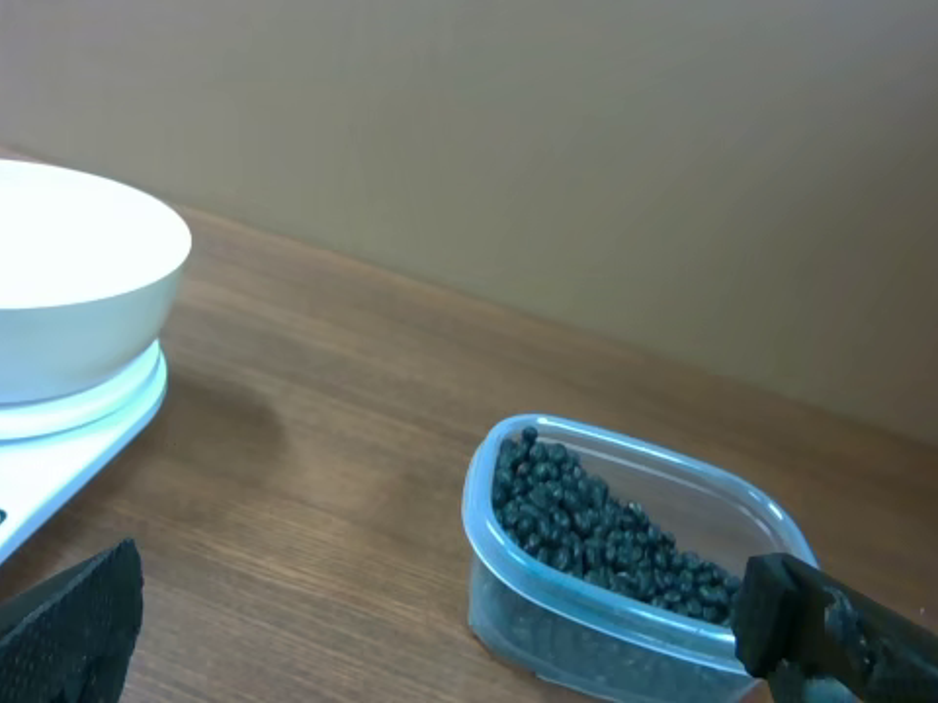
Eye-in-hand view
the white bowl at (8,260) approach depth from the fingertips - 27.2 centimetres
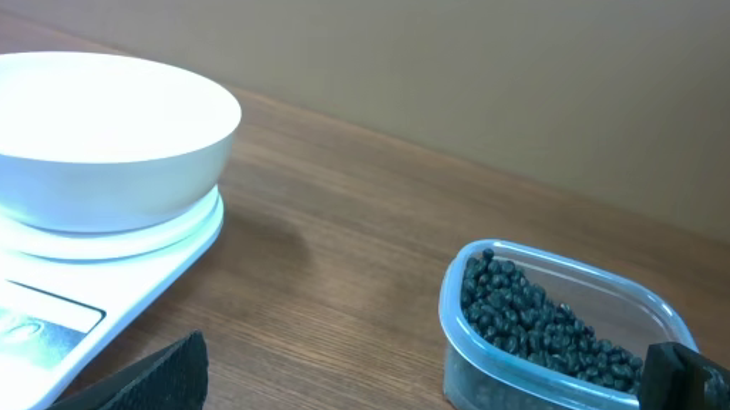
the scale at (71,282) approach depth from the fingertips - 14.6 centimetres
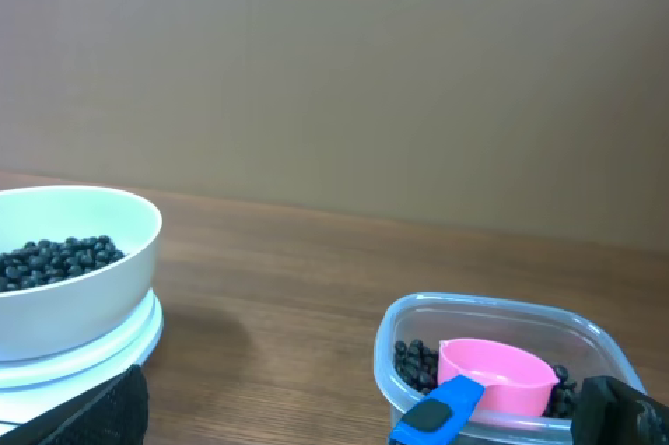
the bowl at (24,323) approach depth from the fingertips - 14.0 centimetres
